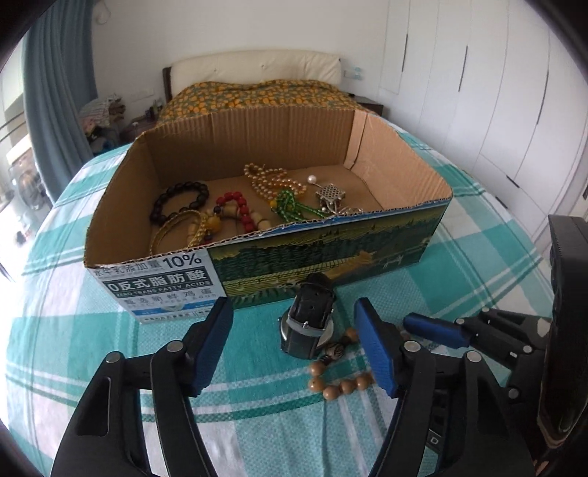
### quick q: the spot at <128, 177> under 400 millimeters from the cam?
yes

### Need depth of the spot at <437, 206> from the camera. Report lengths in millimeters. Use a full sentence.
The estimated depth of the spot at <437, 206> from the camera is 145 millimeters.

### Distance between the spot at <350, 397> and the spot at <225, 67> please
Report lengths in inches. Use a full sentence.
The actual distance between the spot at <350, 397> and the spot at <225, 67> is close to 90.0 inches.

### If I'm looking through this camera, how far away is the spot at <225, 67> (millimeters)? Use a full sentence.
The distance from the camera to the spot at <225, 67> is 1529 millimeters.

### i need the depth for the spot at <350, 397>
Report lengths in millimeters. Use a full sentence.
The spot at <350, 397> is at a depth of 128 millimeters.

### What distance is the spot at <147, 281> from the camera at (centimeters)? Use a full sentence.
Seen from the camera, the spot at <147, 281> lies at a depth of 11.9 centimeters.

